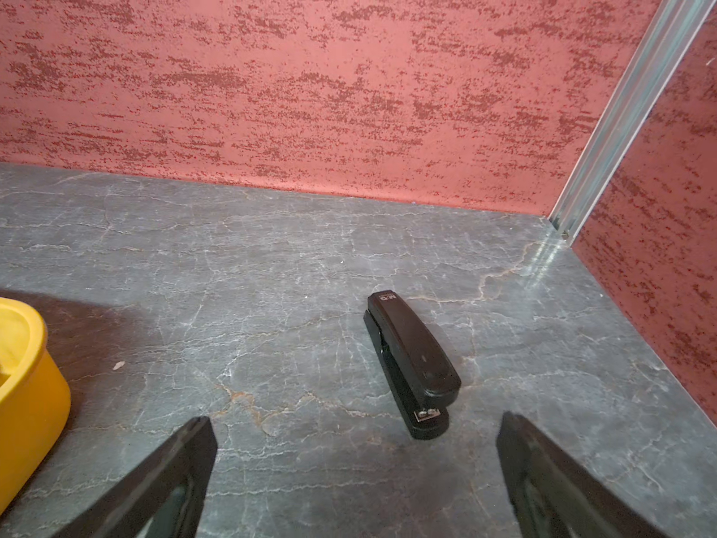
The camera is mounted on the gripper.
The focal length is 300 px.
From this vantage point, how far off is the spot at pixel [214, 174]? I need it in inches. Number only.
18.5
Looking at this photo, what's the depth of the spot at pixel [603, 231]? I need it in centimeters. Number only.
43.0
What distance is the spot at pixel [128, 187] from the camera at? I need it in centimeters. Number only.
40.6
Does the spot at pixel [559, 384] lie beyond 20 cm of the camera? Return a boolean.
true
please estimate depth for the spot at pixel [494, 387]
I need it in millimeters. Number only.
241
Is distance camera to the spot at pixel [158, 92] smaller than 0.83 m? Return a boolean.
true
